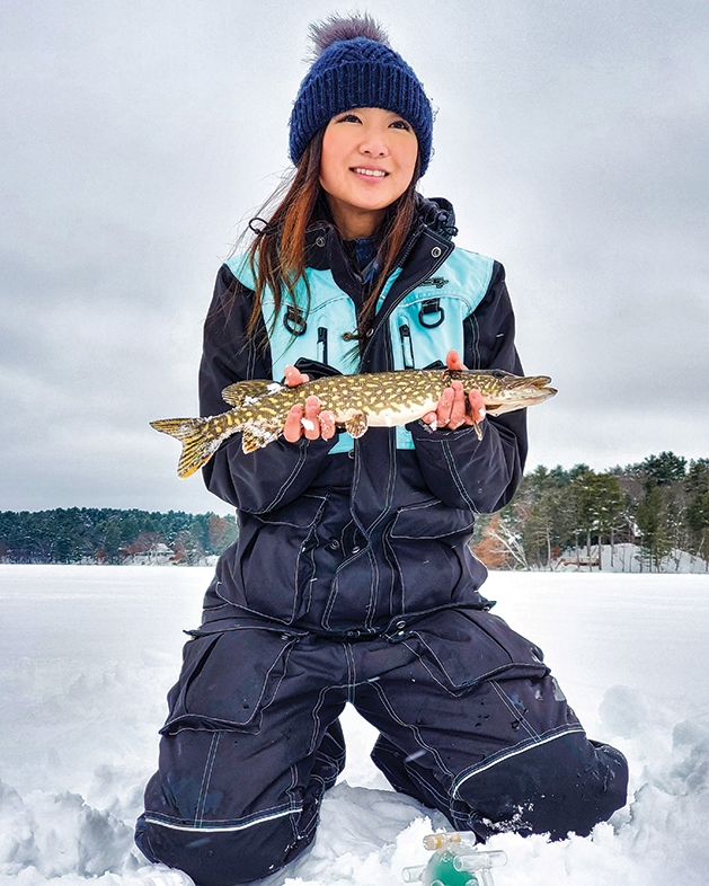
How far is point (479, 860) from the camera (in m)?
0.769
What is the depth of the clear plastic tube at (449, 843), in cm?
80.6
